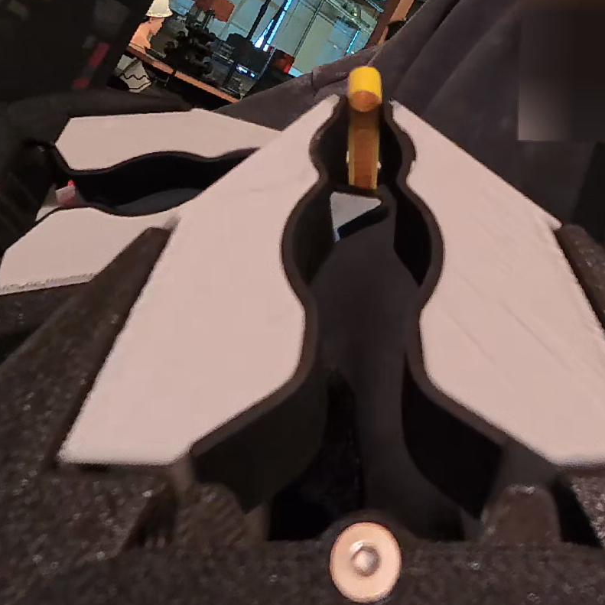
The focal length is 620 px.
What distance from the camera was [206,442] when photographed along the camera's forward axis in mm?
71

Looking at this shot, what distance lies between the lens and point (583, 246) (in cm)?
8.7

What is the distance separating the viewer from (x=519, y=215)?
0.09 meters

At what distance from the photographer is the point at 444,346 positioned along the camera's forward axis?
77 millimetres

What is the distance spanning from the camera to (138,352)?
8.0cm

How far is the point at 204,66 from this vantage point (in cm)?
415.3

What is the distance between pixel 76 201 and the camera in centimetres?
20.2

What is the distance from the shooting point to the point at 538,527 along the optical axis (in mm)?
61
